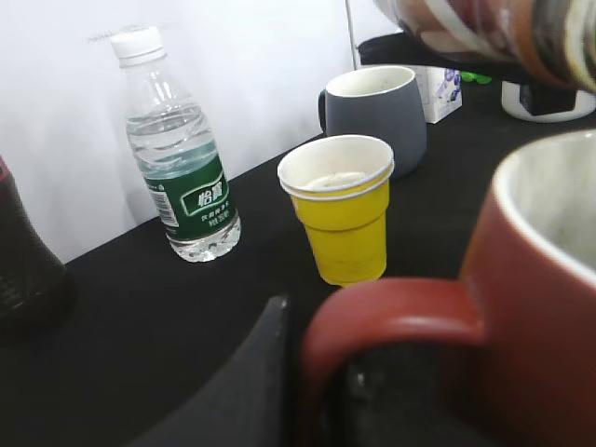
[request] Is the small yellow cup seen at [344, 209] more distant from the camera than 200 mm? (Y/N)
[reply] Y
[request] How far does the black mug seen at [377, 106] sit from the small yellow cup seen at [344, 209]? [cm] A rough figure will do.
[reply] about 16 cm
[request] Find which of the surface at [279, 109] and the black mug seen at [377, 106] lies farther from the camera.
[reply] the surface at [279, 109]
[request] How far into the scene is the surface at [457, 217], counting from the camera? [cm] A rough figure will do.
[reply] about 36 cm
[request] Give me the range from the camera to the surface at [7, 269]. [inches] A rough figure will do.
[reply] about 12 in
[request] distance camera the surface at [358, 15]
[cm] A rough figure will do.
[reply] about 55 cm
